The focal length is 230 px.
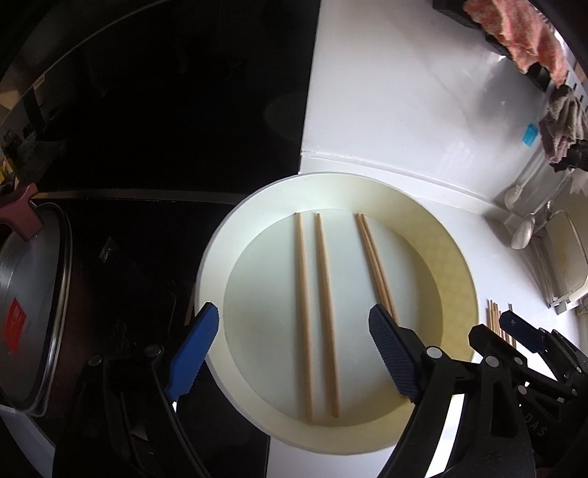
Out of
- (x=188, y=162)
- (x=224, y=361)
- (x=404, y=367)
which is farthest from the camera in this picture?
(x=188, y=162)

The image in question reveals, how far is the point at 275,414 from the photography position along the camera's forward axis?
0.16 meters

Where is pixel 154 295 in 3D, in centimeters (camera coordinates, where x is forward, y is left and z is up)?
(23.6, 17.1, -6.1)

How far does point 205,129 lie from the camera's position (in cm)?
22.9

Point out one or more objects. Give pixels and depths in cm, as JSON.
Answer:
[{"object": "plate", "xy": [235, 235], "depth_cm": 22.9}]

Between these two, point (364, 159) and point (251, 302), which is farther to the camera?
point (364, 159)

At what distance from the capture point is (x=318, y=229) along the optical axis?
10.95 inches

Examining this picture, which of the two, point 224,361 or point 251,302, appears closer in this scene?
point 224,361

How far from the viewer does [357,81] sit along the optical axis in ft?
0.77

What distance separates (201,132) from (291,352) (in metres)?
0.27

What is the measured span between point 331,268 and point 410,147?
24.4 cm

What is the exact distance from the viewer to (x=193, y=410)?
0.577ft

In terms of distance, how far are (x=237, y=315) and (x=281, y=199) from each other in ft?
0.45

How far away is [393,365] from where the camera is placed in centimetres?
7.6

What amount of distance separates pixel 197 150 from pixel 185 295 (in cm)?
18.3

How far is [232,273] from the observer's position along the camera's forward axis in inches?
9.41

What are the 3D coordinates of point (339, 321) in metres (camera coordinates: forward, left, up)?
(0.222, -0.048, -0.078)

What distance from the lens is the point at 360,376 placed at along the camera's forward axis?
0.19 metres
